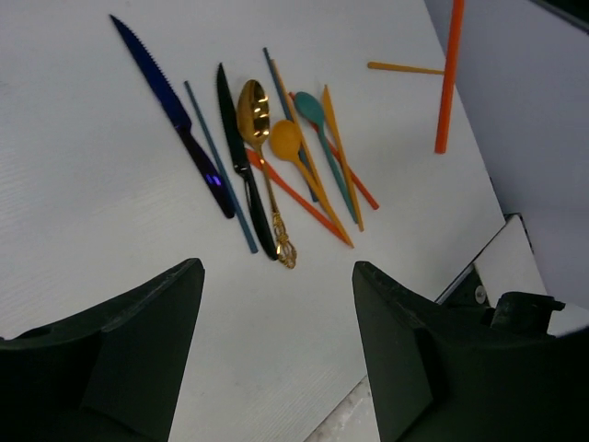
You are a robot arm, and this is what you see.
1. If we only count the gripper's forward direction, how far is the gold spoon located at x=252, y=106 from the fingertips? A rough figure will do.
10 inches
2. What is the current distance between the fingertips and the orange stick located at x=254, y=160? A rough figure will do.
10 inches
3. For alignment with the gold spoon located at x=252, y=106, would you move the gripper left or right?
left
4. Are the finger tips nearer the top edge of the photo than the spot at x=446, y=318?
yes
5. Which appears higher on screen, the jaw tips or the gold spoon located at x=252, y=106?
the gold spoon located at x=252, y=106
